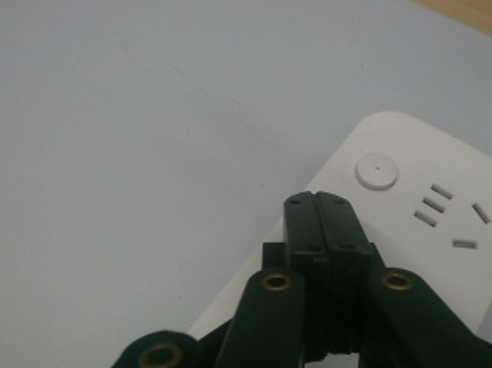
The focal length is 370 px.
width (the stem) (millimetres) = no stem in view
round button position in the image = column 377, row 171
